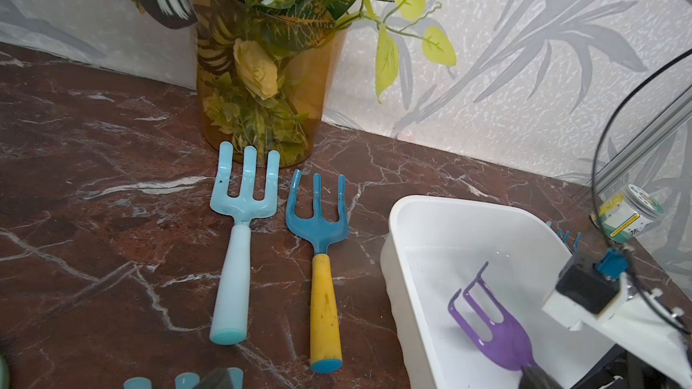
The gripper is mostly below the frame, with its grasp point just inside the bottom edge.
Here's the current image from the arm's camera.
**how far is the rake at 495,329 away from the gripper tips
I need it in inches. Leave out the unit.**
11

**In which direction and by how much should the end effector translate sideways to align with the box at 410,285 in inches? Leave out the unit. Positive means right.**
1

**Distance from the jaw tips to the box at 410,285 along the approach axis in inches? Leave out the unit.**
5

